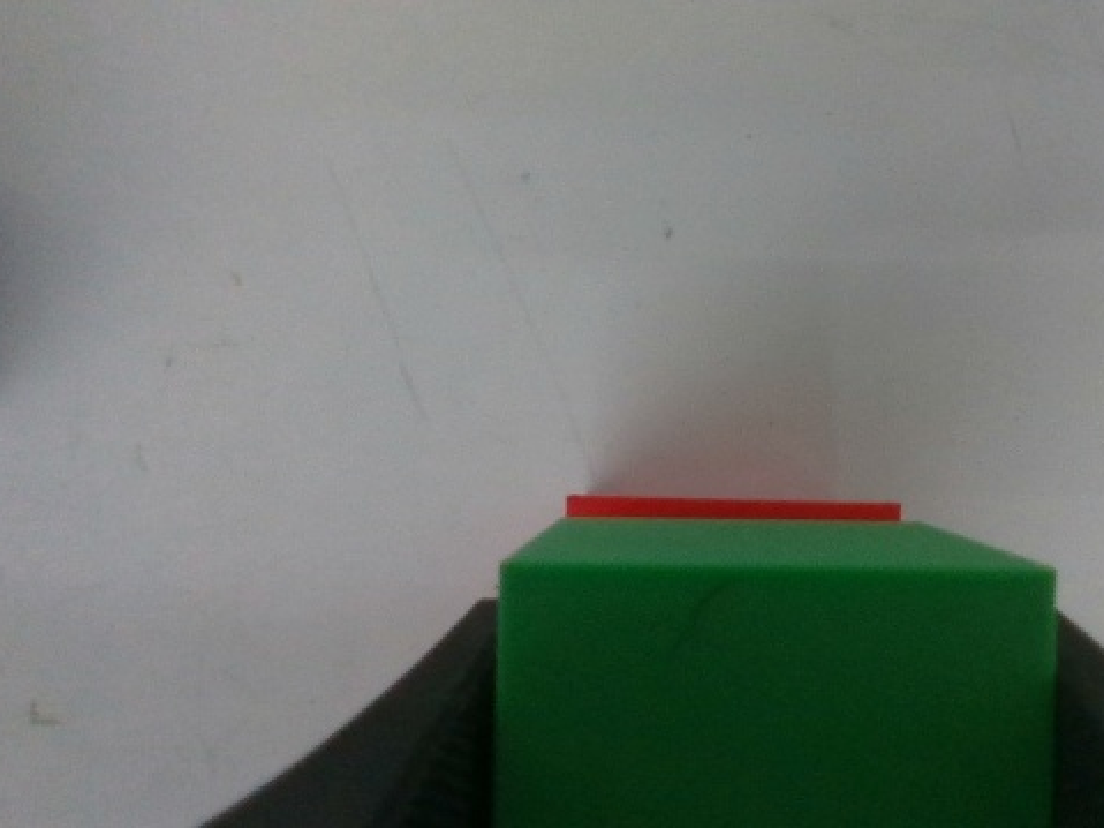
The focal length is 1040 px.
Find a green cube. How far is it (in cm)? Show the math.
Position in the image: (777, 674)
Opposite edges: (498, 673), (1054, 673)
Size in the image = 1054 − 498 = 556 px
Physical size ≈ 5.1 cm
Distance = focal length × physical size / size in the image = 1040 × 5.1 / 556 = 9.5 cm
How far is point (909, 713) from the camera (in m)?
0.090
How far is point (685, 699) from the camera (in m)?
0.088
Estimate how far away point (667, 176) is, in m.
0.205
